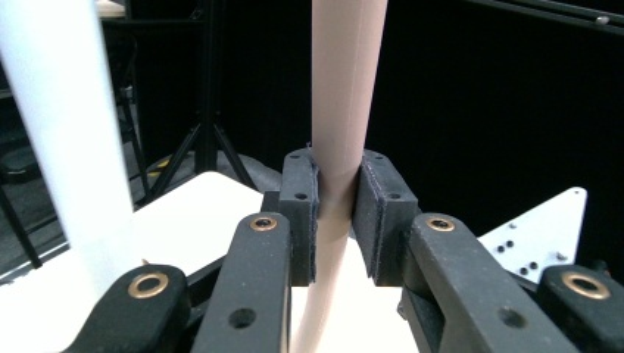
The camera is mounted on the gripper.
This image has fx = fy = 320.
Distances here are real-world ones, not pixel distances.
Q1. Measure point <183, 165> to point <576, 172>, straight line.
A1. Approximately 166.6 centimeters.

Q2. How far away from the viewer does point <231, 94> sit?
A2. Maybe 151.1 centimeters.

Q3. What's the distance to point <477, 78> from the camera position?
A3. I'd say 101.1 centimeters.

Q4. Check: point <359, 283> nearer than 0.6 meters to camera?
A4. Yes.

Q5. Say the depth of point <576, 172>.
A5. Approximately 100.0 centimeters.

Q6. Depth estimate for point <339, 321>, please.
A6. It's about 41.3 centimeters away.

